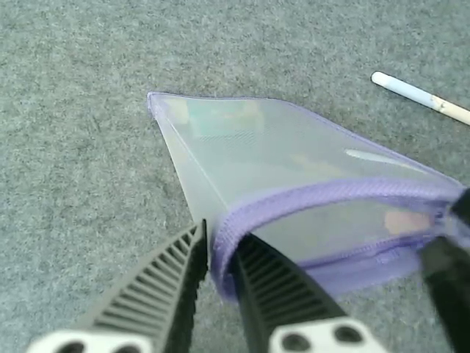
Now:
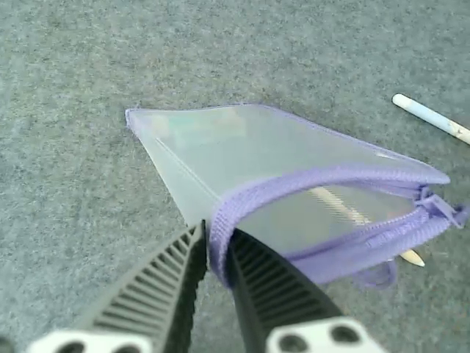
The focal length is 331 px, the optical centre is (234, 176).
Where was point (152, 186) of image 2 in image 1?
[127, 189]
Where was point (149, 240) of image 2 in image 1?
[128, 245]
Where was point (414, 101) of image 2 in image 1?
[394, 78]
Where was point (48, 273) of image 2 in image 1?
[24, 289]
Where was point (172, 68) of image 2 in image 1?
[139, 63]
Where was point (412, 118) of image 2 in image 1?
[393, 95]
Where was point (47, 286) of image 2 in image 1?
[23, 303]
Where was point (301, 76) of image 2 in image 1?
[275, 61]
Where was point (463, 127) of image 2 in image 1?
[446, 101]
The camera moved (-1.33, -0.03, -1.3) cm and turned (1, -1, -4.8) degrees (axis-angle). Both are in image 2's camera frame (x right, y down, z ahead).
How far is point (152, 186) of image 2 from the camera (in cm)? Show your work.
Same point in image 1: (127, 189)
Lens distortion: small
With the camera's turn undone = (127, 189) rotated by (-1, 1, 4.8) degrees = (132, 186)
Shift in x = 132 - 152 = -20 px
Pixels from centre = 132 - 234 = -102 px
Depth = (focal length · move right - pixels from centre · move ahead) / shift = (331 · (-1.33) - (-102) · (-1.3)) / (-20) = (-440.23 - 132.6) / (-20) = -572.83 / (-20) = 28.6 cm
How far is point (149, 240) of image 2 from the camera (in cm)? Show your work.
Same point in image 1: (128, 245)
Lens distortion: small
With the camera's turn undone = (128, 245) rotated by (-1, 1, 4.8) degrees = (128, 242)
Shift in x = 128 - 149 = -21 px
Pixels from centre = 128 - 234 = -106 px
Depth = (focal length · move right - pixels from centre · move ahead) / shift = (331 · (-1.33) - (-106) · (-1.3)) / (-21) = (-440.23 - 137.8) / (-21) = -578.03 / (-21) = 27.5 cm
